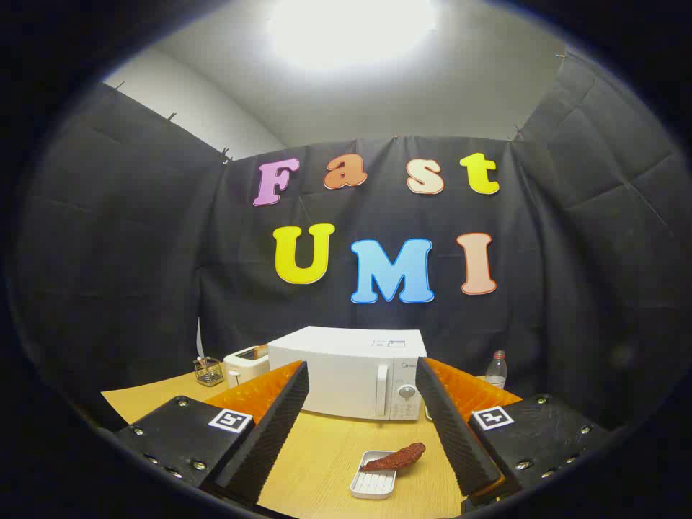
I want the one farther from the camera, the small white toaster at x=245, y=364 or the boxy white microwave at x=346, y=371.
The small white toaster.
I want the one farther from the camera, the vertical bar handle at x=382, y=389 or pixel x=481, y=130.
Pixel x=481, y=130.
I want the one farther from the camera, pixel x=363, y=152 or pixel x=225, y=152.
Pixel x=225, y=152.
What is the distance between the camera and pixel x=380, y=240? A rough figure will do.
40 inches.
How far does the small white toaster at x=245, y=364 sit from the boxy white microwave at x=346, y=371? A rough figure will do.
12 inches.
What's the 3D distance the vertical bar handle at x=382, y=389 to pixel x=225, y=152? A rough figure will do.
70 inches.
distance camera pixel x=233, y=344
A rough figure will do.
41 inches.
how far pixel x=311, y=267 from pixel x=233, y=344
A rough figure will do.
24 inches.
